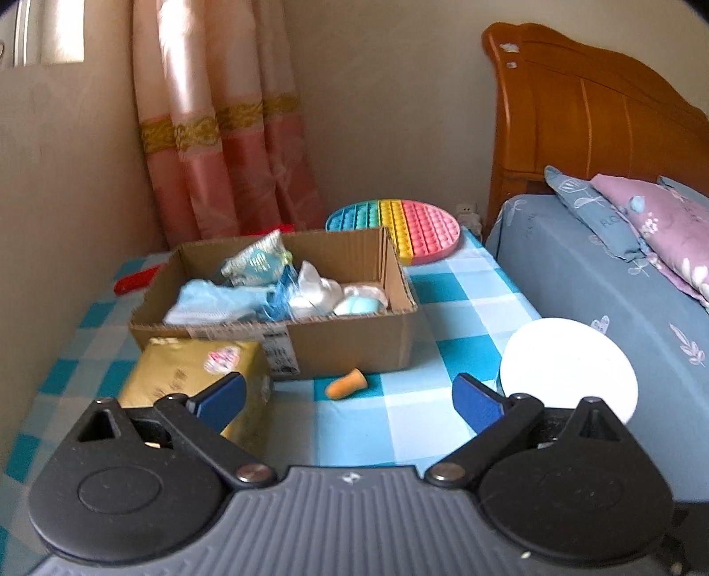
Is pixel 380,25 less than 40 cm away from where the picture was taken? no
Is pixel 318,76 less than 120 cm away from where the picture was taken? yes
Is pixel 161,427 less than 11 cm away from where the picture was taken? yes
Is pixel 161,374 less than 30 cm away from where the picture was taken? yes
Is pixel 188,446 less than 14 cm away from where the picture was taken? yes
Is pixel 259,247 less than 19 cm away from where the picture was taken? no
